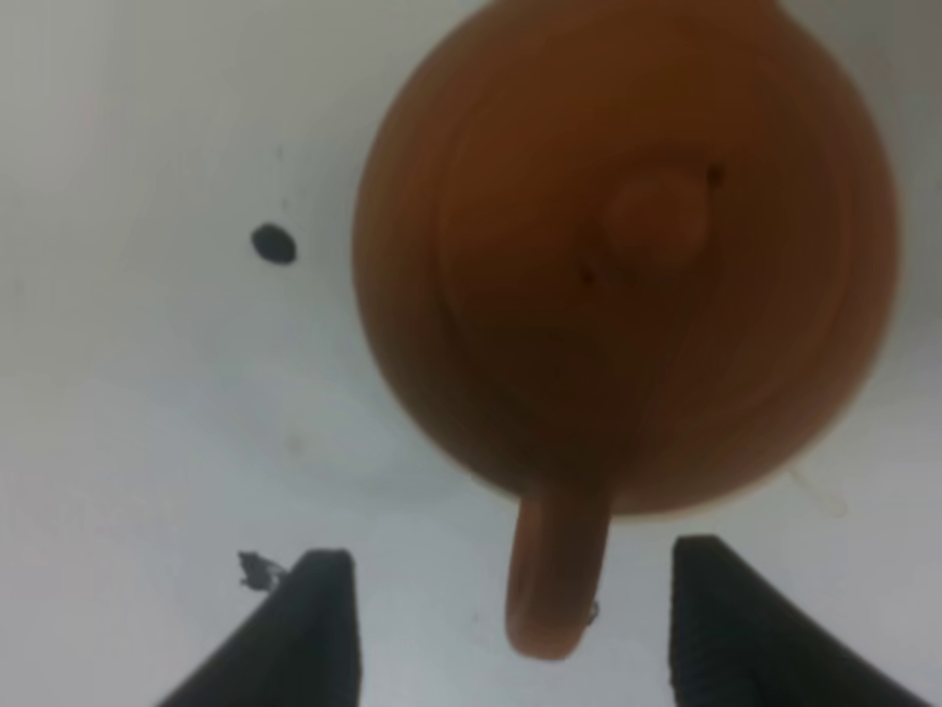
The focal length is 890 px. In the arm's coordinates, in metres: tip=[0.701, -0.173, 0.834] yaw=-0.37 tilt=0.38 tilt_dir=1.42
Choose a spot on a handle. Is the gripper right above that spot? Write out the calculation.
Handle: pixel (554, 610)
Where the gripper would land: (502, 477)
Offset right in the image ≈ 0.009 m
Offset up in the image ≈ -0.015 m
Image right, in the arm's axes = (cos(yaw), sin(yaw)) = (cos(-0.37), sin(-0.37)) = (0.932, -0.362)
Image up, in the arm's axes = (-sin(yaw), cos(yaw)) = (0.362, 0.932)
Move = offset right × image right + offset up × image up = 0.009 × (0.932, -0.362) + (-0.015) × (0.362, 0.932) = (0.003, -0.017) m
Goal = tip + move = (0.701, -0.173) + (0.003, -0.017) = (0.704, -0.190) m
Length of the move = √(0.003² + (-0.017)²) = 0.017 m
Lined up (within 0.02 m)? 0.017 < 0.02, so yes
